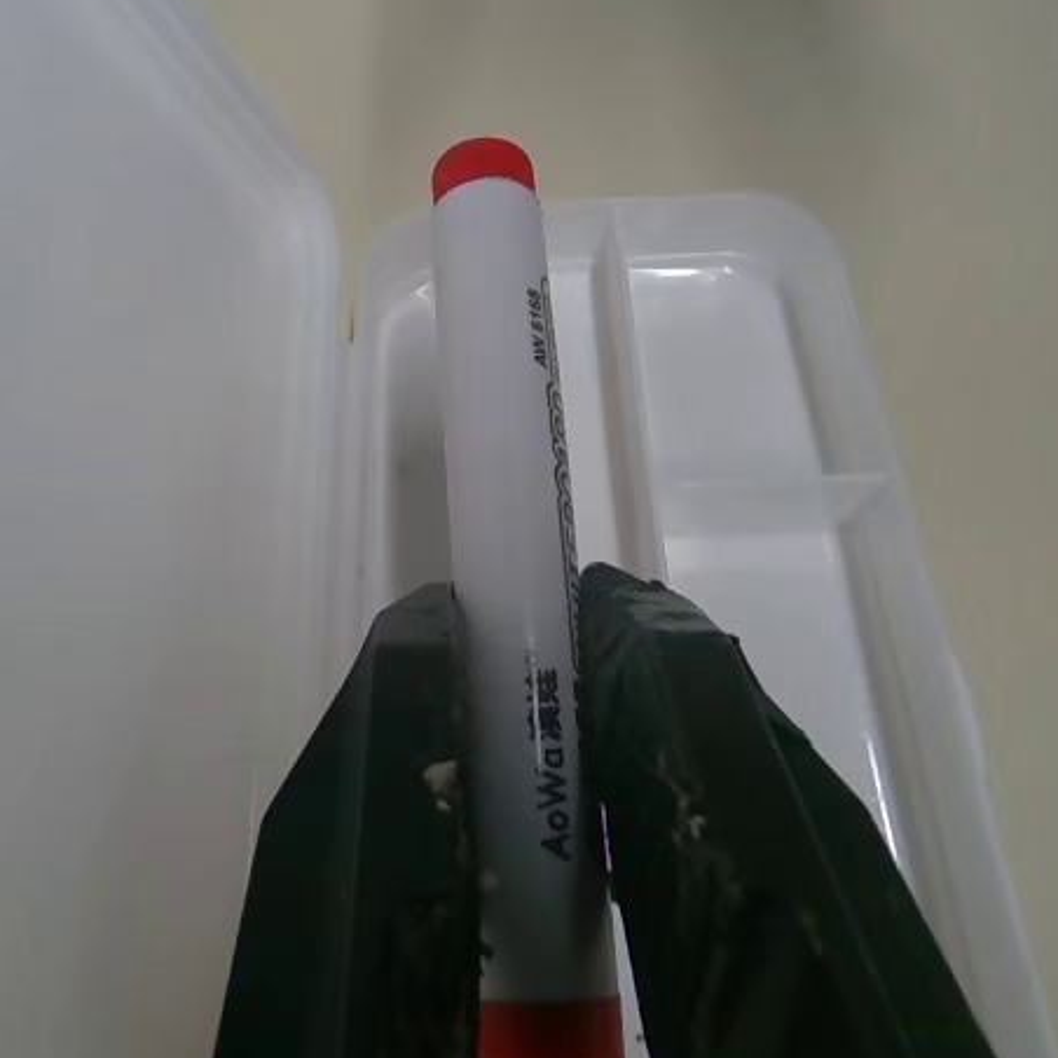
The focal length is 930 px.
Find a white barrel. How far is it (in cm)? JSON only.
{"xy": [495, 431], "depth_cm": 9.9}
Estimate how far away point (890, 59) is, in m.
0.204
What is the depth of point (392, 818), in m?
0.063
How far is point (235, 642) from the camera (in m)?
0.131
